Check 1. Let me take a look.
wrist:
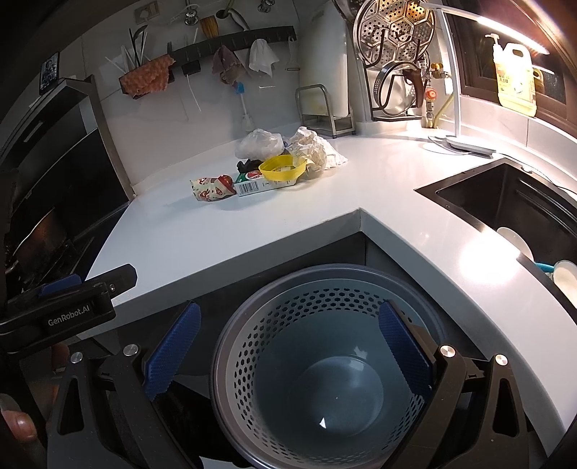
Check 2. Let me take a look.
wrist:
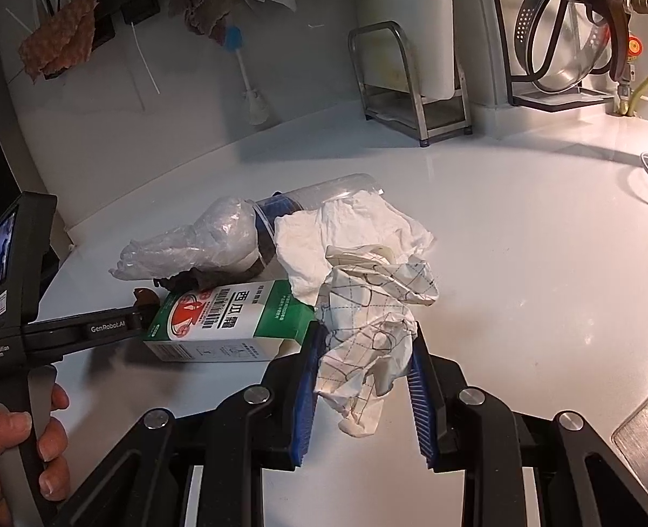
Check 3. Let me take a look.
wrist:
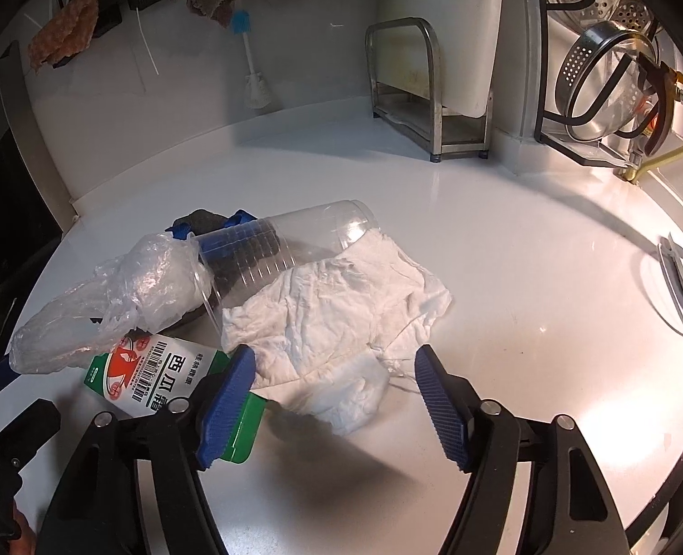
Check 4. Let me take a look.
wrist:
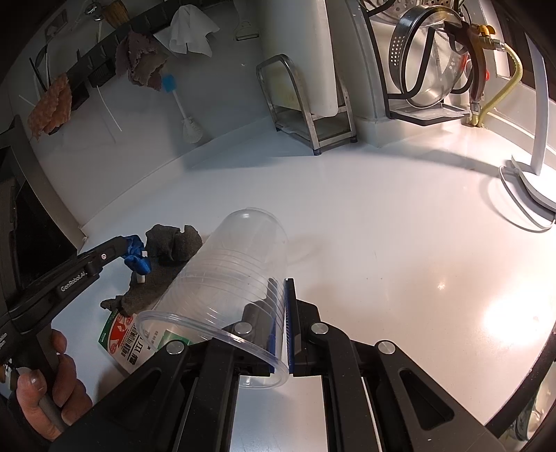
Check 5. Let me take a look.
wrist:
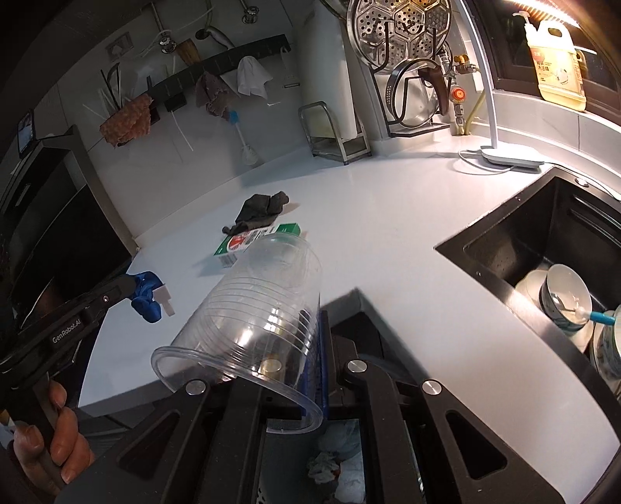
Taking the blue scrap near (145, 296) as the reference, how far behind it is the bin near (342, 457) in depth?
6.8 inches

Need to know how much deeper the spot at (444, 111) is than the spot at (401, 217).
3.2 inches

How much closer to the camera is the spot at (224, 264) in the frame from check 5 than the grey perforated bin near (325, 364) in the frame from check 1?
2.7 inches

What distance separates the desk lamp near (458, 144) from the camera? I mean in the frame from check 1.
15.1 inches

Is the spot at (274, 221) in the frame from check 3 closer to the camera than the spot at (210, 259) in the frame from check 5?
Yes

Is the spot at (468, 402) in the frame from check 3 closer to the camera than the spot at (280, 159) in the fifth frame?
Yes

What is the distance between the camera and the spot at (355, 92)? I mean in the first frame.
20.1 inches

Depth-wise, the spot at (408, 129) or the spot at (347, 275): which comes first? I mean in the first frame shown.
The spot at (347, 275)

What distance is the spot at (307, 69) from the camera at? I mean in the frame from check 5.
18.6 inches

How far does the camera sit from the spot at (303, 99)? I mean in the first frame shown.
25.6 inches

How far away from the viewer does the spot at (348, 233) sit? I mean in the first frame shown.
11.5 inches

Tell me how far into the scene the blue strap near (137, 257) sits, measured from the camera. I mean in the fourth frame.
6.9 inches

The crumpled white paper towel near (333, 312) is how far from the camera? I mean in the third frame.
4.5 inches

